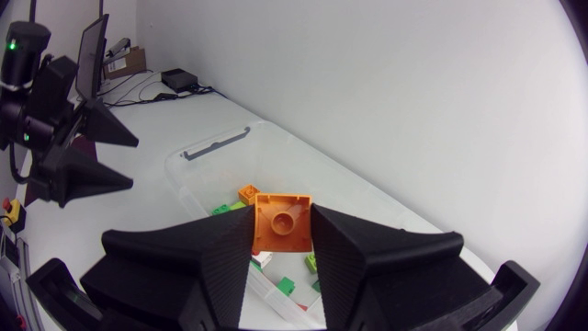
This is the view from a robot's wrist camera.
Question: Report the point-to-point distance between the orange brick located at 282,221 and the spot at pixel 431,68. Measure in inches. A rough figure will do.
Answer: 17

Question: Report the point-to-point distance between the spot at pixel 253,313 and the spot at pixel 173,54. Measure in inches. A rough figure will do.
Answer: 55

Question: Report the point-to-point distance between the spot at pixel 232,245 and the spot at pixel 355,127. Measure in inches. A rough figure will do.
Answer: 20

Question: Report the point-to-point distance between the spot at pixel 254,62 and the spot at pixel 465,135. Measure in inches. A rough figure will do.
Answer: 26

Question: Distance of the orange brick located at 282,221 from the lens? Measure in inches. A rough figure will do.
Answer: 4

Question: how far away is the spot at pixel 253,313 from the camera in this shot
Measure in inches. A rough figure will do.
Answer: 10

Question: How far is the spot at pixel 465,135 from where the picture was taken? Measure in inches. A rough figure will do.
Answer: 13

